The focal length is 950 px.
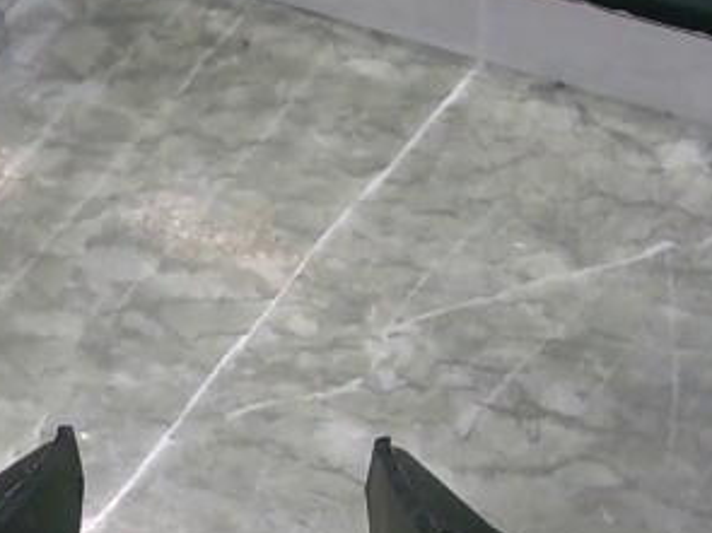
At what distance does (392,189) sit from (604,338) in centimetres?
8.3

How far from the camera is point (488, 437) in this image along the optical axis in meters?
0.304

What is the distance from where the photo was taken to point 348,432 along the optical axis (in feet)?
1.007

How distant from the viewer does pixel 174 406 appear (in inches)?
12.30

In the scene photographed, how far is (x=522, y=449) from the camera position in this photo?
0.992 feet

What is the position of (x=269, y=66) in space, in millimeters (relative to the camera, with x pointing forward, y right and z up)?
(330, -30, 68)

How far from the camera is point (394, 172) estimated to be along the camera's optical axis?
1.051 feet

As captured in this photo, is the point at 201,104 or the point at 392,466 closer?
the point at 392,466

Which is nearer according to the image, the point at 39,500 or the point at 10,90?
the point at 39,500

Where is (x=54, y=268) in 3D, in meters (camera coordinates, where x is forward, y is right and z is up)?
(0.324, -0.105, -0.001)

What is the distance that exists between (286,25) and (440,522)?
252 mm

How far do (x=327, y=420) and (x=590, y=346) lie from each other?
86 millimetres

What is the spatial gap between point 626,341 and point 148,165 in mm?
168

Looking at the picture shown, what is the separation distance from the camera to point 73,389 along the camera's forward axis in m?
0.316

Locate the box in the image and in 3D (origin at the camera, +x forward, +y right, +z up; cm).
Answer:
(479, 18), at (29.4, 3.6, 7.3)

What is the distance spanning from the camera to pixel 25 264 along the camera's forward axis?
1.065 feet

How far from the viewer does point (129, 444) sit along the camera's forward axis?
31.1 centimetres

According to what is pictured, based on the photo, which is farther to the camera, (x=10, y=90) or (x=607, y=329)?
(x=10, y=90)
